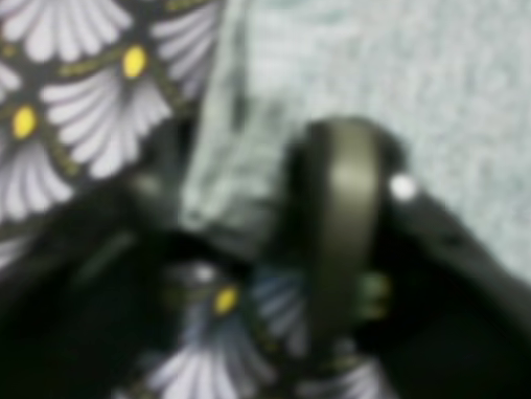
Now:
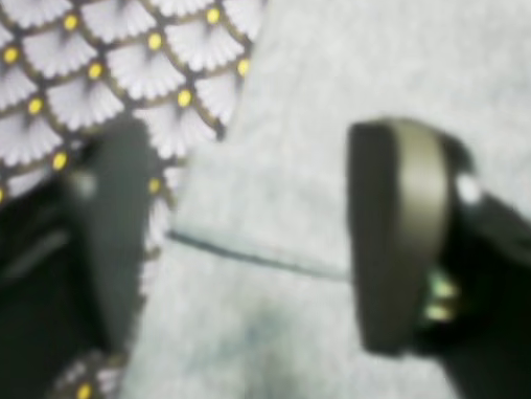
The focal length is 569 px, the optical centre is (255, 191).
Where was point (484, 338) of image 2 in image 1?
on the gripper
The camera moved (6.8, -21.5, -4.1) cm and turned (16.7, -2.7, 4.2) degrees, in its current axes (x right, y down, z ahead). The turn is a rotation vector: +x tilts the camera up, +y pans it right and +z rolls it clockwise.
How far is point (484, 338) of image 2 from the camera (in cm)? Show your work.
In image 1: it moves with the camera, so can't triangulate
Depth: about 8.3 cm
